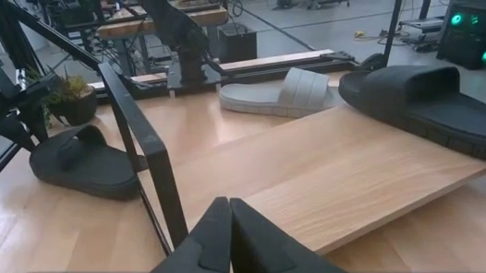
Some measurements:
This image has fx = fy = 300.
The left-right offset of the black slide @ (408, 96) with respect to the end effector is 23.0 centimetres to the right.
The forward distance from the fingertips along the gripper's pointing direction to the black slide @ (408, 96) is 26.1 centimetres.
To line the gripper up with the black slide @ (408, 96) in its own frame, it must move 0.8 centimetres up.
